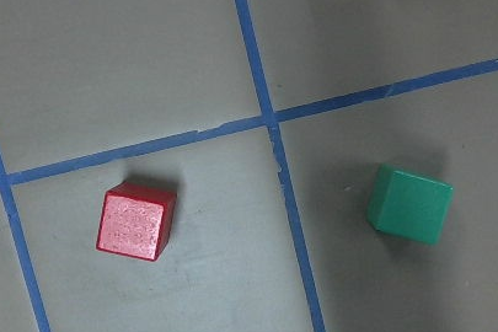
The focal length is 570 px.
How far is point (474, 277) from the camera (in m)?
0.492
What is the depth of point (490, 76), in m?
0.472
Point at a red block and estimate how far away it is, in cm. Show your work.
Location: (135, 224)
Endpoints: (102, 214), (170, 228)
Apparent size = sqrt((170 - 102)^2 + (228 - 214)^2) = 69 px
Physical size ≈ 5.4 cm
Distance from the camera = focal length * physical size / apparent size = 570 * 5.4 / 69 = 44.6 cm
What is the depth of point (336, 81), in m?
0.475
